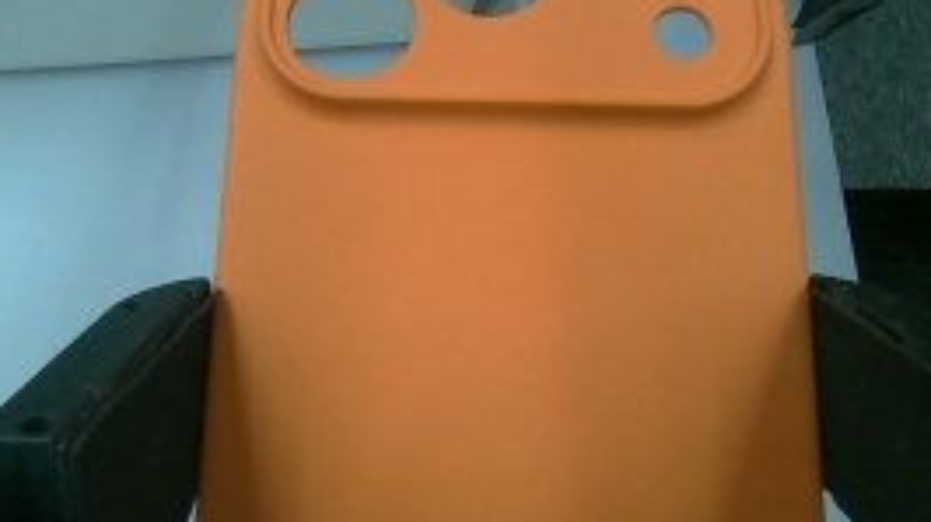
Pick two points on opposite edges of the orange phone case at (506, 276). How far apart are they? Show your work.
Actual size ~ 6.7 cm
Opposite edges: (218, 276), (803, 276)
Apparent size = 803 - 218 = 585 px
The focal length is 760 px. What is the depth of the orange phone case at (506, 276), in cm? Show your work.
Distance = focal length * actual size / apparent size = 760 * 6.7 / 585 = 8.7 cm
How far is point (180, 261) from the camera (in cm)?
25.5
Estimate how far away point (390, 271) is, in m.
0.087
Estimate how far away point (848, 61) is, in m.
1.132
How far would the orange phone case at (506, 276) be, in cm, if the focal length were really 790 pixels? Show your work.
Distance = focal length * actual size / apparent size = 790 * 6.7 / 585 = 9.0 cm
